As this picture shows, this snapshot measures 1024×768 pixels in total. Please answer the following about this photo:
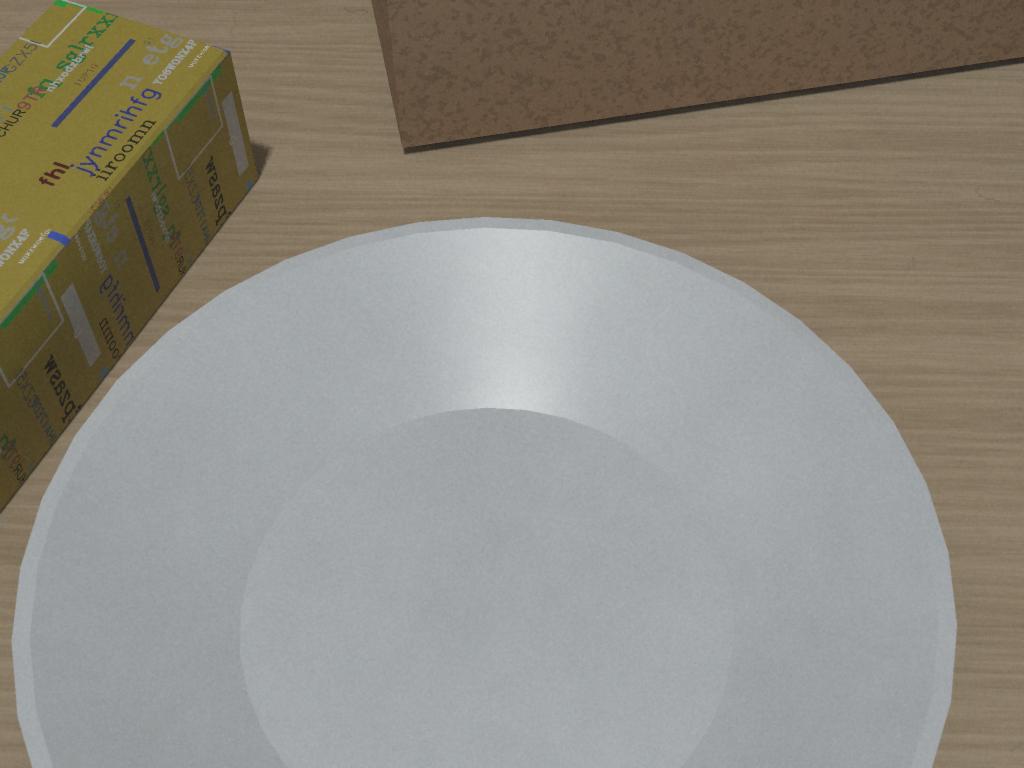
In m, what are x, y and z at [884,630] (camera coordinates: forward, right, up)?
(0.244, 0.064, -0.042)

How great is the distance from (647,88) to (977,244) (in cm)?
8.3

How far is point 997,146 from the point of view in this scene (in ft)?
1.104

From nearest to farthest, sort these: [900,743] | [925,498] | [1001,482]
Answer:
[900,743] < [925,498] < [1001,482]

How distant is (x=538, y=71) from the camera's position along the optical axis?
1.063 feet

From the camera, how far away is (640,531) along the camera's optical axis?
0.891 feet

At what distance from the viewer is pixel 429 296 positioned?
0.957ft

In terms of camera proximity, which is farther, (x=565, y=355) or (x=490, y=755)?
(x=565, y=355)

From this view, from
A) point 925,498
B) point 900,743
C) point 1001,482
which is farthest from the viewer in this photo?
point 1001,482

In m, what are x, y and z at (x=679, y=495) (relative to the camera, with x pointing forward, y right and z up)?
(0.276, 0.032, -0.022)

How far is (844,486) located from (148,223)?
0.491ft

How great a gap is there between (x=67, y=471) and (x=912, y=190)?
0.196 meters

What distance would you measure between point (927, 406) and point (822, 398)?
3.5cm

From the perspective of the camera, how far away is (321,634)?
0.260 m

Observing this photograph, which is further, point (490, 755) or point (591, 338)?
point (591, 338)

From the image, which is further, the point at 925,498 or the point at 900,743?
the point at 925,498

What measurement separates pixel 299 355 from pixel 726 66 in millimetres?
125

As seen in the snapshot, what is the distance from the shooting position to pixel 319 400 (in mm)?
285

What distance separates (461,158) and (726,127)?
64mm

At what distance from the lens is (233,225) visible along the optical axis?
32.5cm

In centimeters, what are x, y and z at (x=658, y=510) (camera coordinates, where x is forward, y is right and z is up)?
(27.4, 2.8, -2.4)

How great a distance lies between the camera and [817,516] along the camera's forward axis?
0.861ft

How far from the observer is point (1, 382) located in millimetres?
266
